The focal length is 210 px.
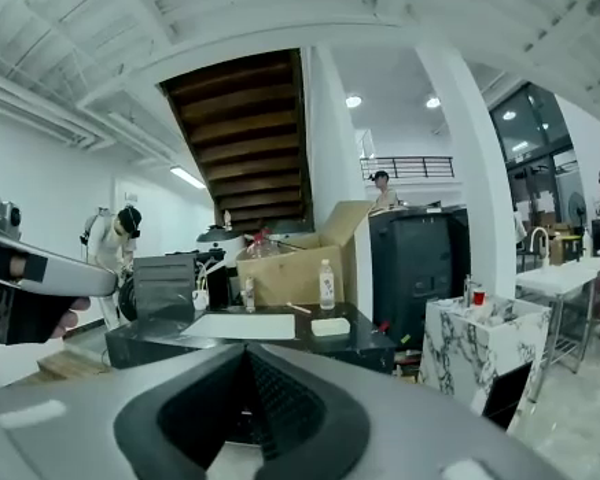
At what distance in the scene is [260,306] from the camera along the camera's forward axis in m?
1.04

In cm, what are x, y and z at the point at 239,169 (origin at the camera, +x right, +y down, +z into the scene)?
(-72.7, -89.4, 243.5)

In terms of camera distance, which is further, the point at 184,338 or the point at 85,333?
the point at 85,333

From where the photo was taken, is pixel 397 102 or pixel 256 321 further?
pixel 397 102

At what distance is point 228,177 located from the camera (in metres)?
2.50

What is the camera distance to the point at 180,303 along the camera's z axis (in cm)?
113.5

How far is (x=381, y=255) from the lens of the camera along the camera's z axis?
144.8cm

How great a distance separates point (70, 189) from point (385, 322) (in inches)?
132.64

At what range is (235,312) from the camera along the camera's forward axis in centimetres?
94.5

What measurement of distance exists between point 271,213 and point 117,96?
2.46m

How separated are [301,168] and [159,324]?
2.27 m

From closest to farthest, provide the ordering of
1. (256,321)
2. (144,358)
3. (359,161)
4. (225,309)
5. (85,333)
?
(144,358), (256,321), (225,309), (359,161), (85,333)

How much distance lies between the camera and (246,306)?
1003 mm

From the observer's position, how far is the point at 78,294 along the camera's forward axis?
102mm

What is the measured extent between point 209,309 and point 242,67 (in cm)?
201.4

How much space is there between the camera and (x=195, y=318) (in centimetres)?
81.9

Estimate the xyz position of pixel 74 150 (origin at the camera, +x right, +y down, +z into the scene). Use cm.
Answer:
(-257.3, -112.3, 141.9)

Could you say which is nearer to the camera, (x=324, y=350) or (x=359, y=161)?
(x=324, y=350)

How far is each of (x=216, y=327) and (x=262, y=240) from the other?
0.75 meters

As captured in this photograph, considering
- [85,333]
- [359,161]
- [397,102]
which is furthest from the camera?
[397,102]

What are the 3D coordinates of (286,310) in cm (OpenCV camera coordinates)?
(-5.7, 33.7, 96.5)

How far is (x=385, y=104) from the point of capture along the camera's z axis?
302.7cm

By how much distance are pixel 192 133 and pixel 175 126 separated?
0.907 feet
